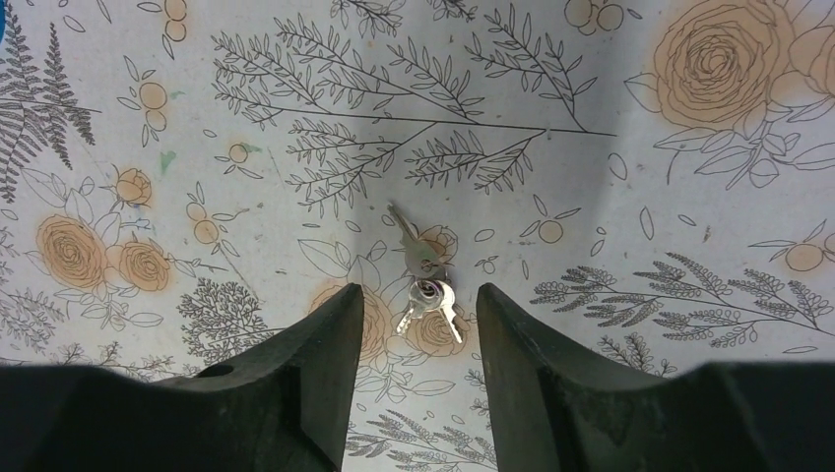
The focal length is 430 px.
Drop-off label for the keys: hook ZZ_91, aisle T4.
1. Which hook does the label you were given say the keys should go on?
The label says the keys should go on hook ZZ_91.
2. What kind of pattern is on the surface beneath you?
Outlined flowers, leaves and branches
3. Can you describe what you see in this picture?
A small bunch of keys with a greyish tag or fob lies on a white surface printed with orange flowers and black-outlined leaves, with two dark gripper fingers at the bottom edge.
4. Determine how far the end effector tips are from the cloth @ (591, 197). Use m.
0.074
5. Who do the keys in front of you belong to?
Can't tell from the photo
